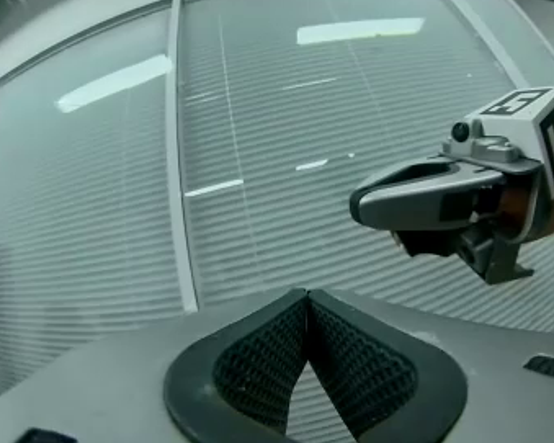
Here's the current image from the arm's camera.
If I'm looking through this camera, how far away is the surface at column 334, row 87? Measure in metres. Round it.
0.67 m
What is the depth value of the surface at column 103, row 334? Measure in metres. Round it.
0.63 m
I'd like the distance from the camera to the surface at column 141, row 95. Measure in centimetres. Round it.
72 cm
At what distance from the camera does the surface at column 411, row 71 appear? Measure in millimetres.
663 mm
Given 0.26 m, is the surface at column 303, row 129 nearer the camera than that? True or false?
false
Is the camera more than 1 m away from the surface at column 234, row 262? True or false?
false
